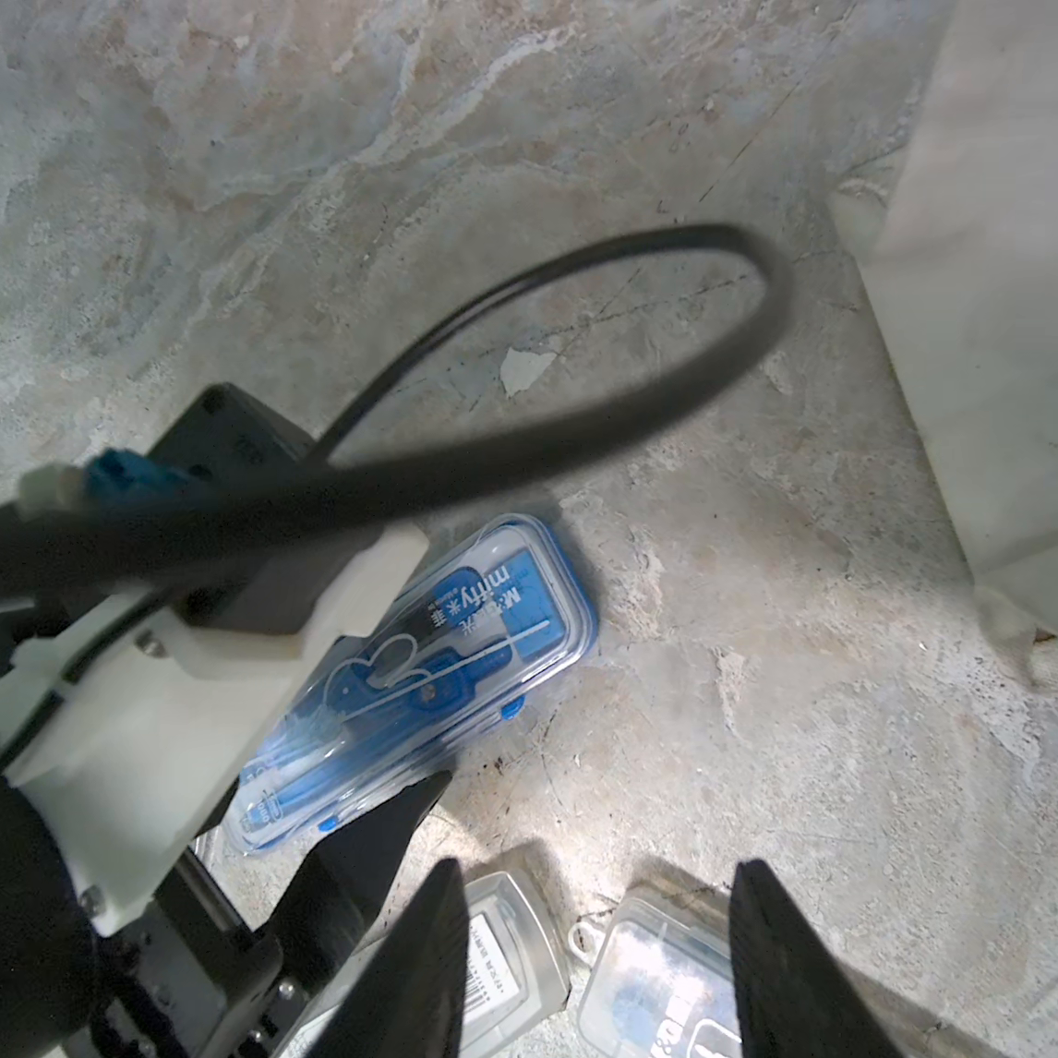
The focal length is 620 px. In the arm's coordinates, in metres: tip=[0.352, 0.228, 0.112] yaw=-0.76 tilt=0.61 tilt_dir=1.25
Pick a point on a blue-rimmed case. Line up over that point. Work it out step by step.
Blue-rimmed case: pixel (489, 624)
Going straight down, the gripper lands at: (681, 743)
Offset right in the picture ≈ -0.065 m
Offset up in the picture ≈ 0.033 m
Picture right, in the arm's axes = (cos(yaw), sin(yaw)) = (cos(-0.76), sin(-0.76)) = (0.725, -0.689)
Picture up, in the arm's axes = (-sin(yaw), cos(yaw)) = (0.689, 0.725)
Move = offset right × picture right + offset up × picture up = -0.065 × (0.725, -0.689) + 0.033 × (0.689, 0.725) = (-0.024, 0.069) m
Target = tip + move = (0.352, 0.228) + (-0.024, 0.069) = (0.328, 0.297) m
Distance to move = √((-0.024)² + 0.069²) = 0.073 m
Lined up before moving (within 0.02 m)? 0.073 ≥ 0.02, so no
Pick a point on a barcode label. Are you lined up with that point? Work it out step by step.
Barcode label: pixel (489, 974)
Going straight down, the gripper lands at: (681, 743)
Offset right in the picture ≈ -0.064 m
Offset up in the picture ≈ -0.075 m
Picture right, in the arm's axes = (cos(yaw), sin(yaw)) = (cos(-0.76), sin(-0.76)) = (0.725, -0.689)
Picture up, in the arm's axes = (-sin(yaw), cos(yaw)) = (0.689, 0.725)
Move = offset right × picture right + offset up × picture up = -0.064 × (0.725, -0.689) + (-0.075) × (0.689, 0.725) = (-0.098, -0.010) m
Target = tip + move = (0.352, 0.228) + (-0.098, -0.010) = (0.254, 0.218) m
Distance to move = √((-0.098)² + (-0.010)²) = 0.099 m
Lined up (within 0.02 m)? 0.099 ≥ 0.02, so no
